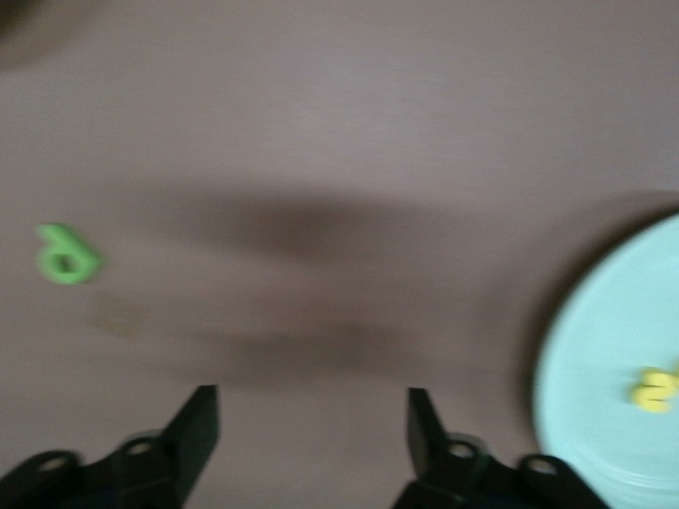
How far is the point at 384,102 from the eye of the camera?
0.692 feet

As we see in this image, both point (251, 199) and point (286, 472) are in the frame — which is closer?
point (251, 199)

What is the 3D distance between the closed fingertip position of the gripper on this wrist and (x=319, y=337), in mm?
77

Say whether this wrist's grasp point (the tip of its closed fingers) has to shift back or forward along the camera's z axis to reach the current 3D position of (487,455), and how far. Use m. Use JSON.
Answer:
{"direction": "back", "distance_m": 0.054}

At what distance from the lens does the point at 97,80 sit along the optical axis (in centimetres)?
21.0

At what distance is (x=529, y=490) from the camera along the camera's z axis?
97 mm

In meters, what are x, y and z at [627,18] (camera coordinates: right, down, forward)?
(0.141, -0.117, 0.201)

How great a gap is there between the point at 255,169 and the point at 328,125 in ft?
0.148

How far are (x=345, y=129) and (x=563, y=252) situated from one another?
138 millimetres

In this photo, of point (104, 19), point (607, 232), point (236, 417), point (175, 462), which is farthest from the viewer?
point (236, 417)

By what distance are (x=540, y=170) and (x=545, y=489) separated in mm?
169

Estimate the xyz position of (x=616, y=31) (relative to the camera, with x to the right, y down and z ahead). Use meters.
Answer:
(0.137, -0.112, 0.202)

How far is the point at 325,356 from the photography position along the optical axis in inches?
9.54

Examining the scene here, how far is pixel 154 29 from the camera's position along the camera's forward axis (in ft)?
0.671

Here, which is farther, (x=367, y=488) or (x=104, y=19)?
(x=367, y=488)

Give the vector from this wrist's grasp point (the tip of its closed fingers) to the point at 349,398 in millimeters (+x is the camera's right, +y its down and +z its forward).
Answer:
(15, 26, 84)

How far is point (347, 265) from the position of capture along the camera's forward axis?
231mm

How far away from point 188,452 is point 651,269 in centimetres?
24.3

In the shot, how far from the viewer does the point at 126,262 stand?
231 millimetres

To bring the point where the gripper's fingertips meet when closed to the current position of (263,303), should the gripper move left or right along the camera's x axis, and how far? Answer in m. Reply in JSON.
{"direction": "left", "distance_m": 0.034}

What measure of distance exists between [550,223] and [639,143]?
60 millimetres

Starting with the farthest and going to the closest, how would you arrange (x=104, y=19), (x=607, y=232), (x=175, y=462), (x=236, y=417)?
(x=236, y=417) → (x=607, y=232) → (x=104, y=19) → (x=175, y=462)

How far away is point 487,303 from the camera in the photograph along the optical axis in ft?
0.766

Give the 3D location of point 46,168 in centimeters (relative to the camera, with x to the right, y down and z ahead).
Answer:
(-16.0, -4.8, 22.0)

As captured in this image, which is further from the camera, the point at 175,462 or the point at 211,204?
the point at 211,204

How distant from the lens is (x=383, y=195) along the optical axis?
8.73 inches
